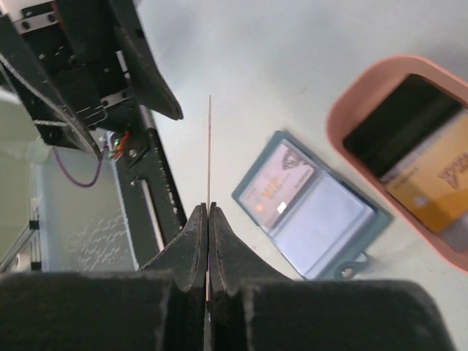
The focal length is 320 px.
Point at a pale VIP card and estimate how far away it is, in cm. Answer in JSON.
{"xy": [283, 175], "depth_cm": 35.6}
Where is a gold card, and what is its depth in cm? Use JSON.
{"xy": [466, 164], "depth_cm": 24.6}
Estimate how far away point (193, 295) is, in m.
0.043
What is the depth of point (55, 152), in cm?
85.4
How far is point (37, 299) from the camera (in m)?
0.031
